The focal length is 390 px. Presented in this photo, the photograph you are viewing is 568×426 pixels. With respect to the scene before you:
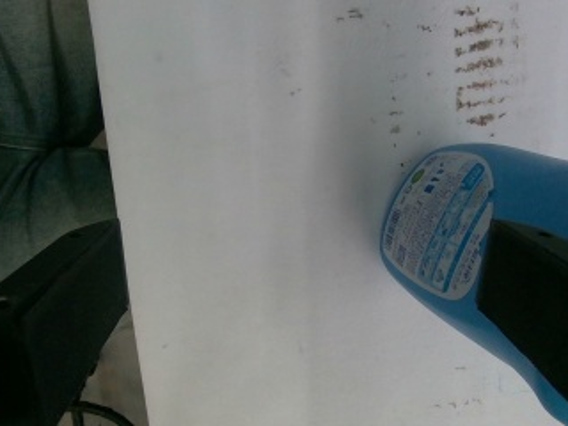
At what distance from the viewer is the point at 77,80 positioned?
37.6cm

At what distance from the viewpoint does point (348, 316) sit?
10.48 inches

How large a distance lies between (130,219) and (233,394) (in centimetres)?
14.3

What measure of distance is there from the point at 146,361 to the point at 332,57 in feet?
0.782

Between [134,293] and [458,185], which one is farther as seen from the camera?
[134,293]

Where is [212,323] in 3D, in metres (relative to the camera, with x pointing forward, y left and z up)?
(0.263, 0.050, -0.076)

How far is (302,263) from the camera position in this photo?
25.9 centimetres

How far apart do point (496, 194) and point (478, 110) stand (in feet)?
0.369

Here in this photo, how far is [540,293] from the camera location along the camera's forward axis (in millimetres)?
80

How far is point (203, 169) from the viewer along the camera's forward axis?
0.248 metres

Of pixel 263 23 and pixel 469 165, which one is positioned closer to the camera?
pixel 469 165

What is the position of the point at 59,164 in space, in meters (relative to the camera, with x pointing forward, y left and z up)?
(0.369, 0.222, 0.048)

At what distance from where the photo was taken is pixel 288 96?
0.243 m

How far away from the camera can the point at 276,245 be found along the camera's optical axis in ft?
0.843

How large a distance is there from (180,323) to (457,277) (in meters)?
0.183

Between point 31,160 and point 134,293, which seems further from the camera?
point 31,160

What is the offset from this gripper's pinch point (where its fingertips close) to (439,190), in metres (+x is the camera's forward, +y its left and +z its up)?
(0.083, -0.074, 0.017)

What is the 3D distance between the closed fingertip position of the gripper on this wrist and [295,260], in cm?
14.8

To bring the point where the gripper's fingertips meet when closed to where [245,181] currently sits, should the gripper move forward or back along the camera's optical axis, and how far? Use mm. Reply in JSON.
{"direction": "forward", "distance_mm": 137}

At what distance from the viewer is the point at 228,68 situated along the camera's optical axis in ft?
0.783

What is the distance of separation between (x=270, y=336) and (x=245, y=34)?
19.8 cm

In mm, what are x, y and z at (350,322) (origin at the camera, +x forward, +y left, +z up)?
(267, -45, -75)

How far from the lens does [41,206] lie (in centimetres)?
34.8

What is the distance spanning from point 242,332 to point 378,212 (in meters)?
0.124

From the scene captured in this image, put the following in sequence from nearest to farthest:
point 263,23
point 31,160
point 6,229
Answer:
1. point 263,23
2. point 6,229
3. point 31,160

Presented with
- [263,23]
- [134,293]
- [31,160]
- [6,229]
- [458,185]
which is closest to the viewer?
[458,185]

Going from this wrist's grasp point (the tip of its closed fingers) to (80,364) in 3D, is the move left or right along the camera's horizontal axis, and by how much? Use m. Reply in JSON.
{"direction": "left", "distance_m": 0.043}
